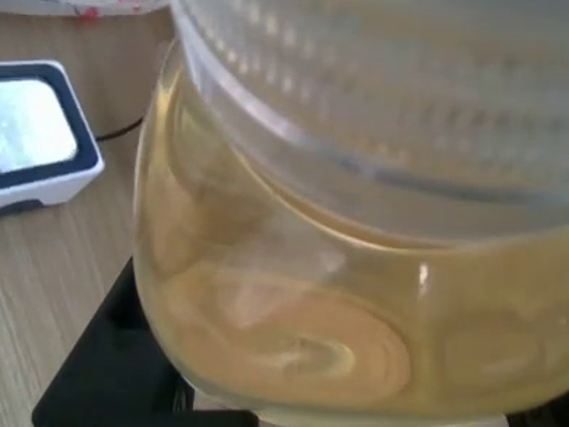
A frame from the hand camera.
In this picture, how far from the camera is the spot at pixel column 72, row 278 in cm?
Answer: That's 37.3 centimeters.
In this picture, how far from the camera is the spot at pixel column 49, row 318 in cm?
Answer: About 34.8 centimeters.
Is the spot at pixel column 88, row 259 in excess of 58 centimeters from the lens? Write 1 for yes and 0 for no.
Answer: 0
